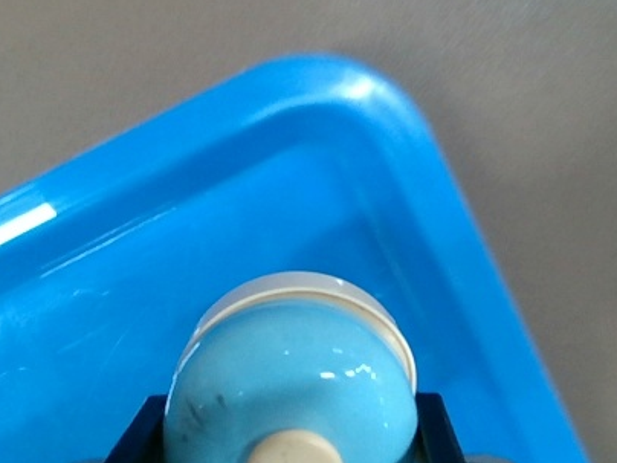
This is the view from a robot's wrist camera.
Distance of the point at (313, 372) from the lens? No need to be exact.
About 12 centimetres.
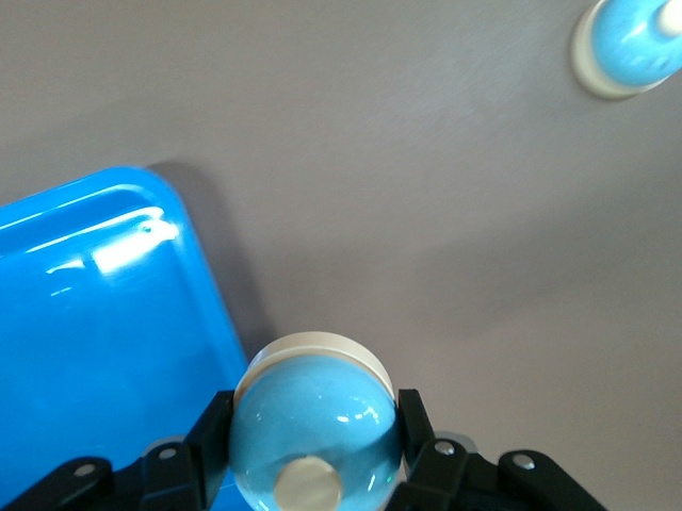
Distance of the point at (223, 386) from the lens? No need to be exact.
About 29 centimetres.
